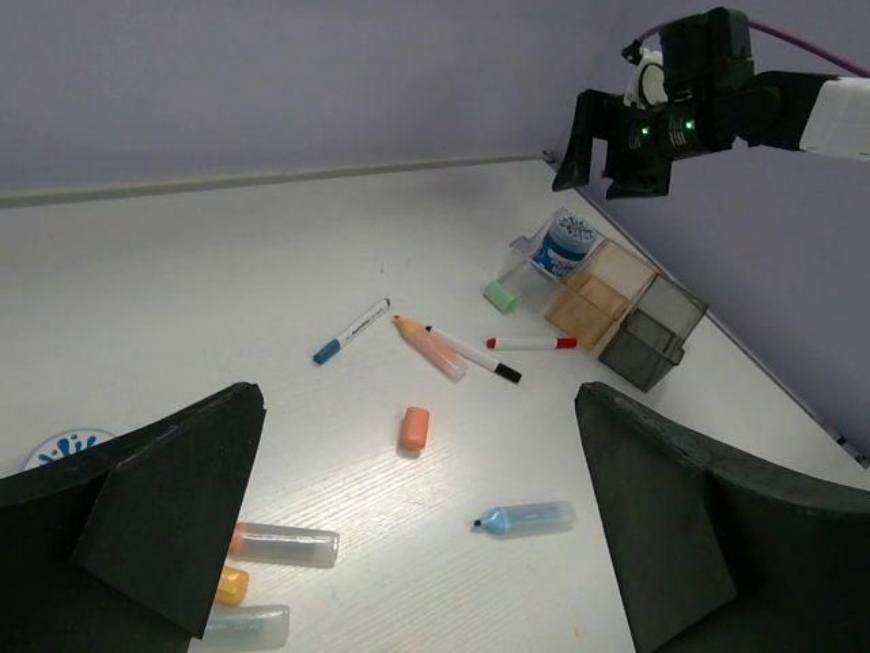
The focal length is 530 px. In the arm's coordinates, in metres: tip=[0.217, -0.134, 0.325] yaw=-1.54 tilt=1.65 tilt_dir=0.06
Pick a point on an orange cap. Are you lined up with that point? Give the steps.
Orange cap: pixel (415, 425)
Going straight down, the gripper lands: below the image
Offset right in the image ≈ 0.068 m
Offset up in the image ≈ 0.193 m
Image right, in the arm's axes = (cos(yaw), sin(yaw)) = (cos(-1.54), sin(-1.54)) = (0.031, -1.000)
Image up, in the arm's axes = (-sin(yaw), cos(yaw)) = (1.000, 0.031)
Move = offset right × image right + offset up × image up = 0.068 × (0.031, -1.000) + 0.193 × (1.000, 0.031) = (0.195, -0.062) m
Goal = tip + move = (0.217, -0.134) + (0.195, -0.062) = (0.412, -0.196) m
Length of the move = √(0.195² + (-0.062)²) = 0.205 m
Lined up (within 0.02 m)? 0.205 ≥ 0.02, so no
